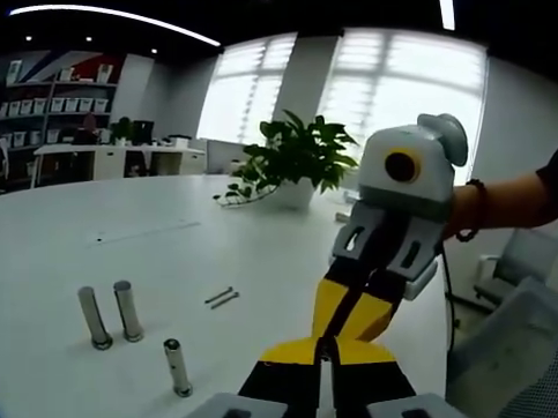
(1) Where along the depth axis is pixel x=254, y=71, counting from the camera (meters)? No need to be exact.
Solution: 3.5m.
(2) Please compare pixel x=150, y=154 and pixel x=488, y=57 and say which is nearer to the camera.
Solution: Pixel x=488, y=57.
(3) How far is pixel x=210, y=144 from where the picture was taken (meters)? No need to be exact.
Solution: 1.7m.
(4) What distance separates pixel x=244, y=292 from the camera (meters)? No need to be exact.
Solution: 0.3m.
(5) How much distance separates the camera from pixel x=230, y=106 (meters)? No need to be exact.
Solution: 3.8m.
